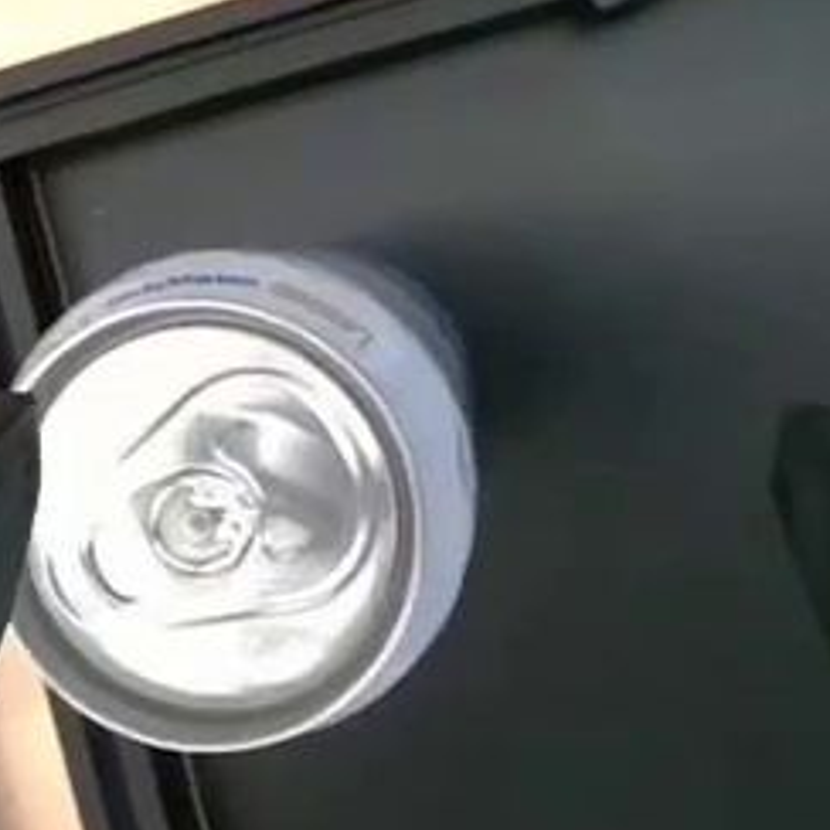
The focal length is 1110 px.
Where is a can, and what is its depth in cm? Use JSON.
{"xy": [253, 528], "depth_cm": 12.5}
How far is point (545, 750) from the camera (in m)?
0.250
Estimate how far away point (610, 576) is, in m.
0.247
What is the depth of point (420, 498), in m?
0.127
